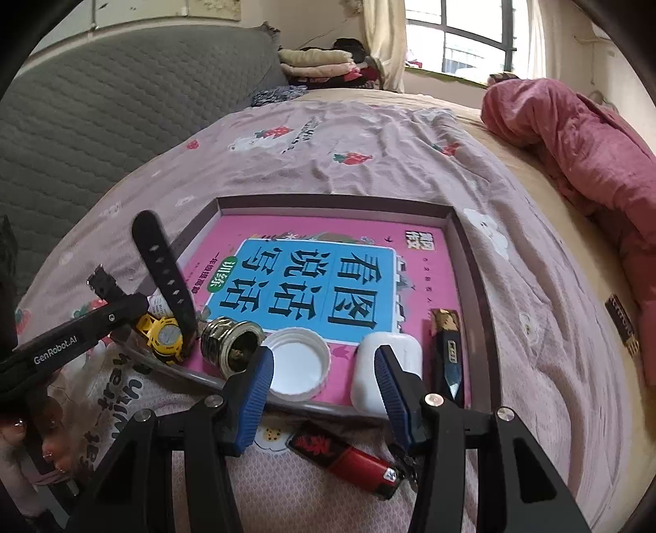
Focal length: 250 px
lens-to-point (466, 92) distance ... 1.756 m
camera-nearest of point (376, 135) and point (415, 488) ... point (415, 488)
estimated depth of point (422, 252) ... 0.245 m
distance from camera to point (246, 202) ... 0.303 m
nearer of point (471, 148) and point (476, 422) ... point (476, 422)
